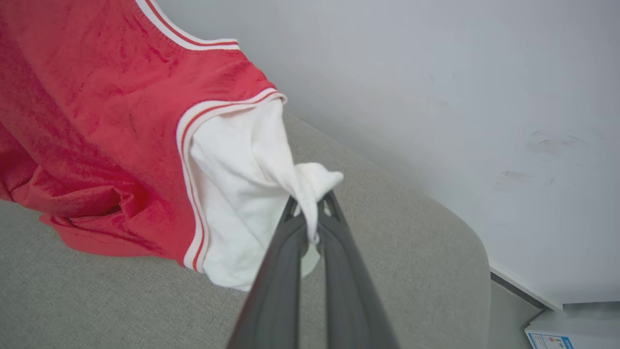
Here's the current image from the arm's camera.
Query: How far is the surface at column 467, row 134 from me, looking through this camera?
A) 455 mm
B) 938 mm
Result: A
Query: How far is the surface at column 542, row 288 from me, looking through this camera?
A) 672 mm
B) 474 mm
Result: A
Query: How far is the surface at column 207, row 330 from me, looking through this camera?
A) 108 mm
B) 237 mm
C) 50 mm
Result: B
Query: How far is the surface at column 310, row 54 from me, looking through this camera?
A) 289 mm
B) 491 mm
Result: B
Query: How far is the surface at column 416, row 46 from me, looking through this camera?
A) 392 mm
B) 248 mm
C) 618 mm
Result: A
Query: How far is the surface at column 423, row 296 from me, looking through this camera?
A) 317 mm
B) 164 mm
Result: A
